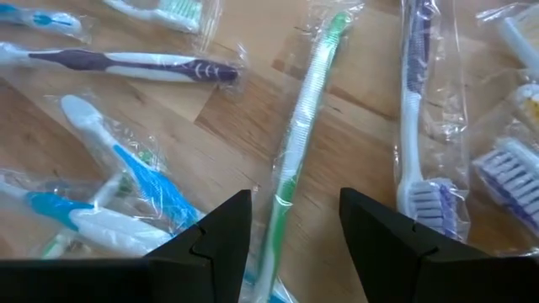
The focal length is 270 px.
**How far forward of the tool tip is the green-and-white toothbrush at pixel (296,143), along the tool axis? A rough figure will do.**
About 2 cm

